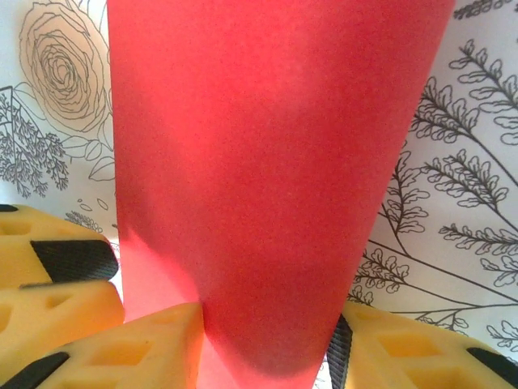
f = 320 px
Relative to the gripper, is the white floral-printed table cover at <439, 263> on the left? no
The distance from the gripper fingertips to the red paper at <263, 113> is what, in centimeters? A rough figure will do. 6 cm
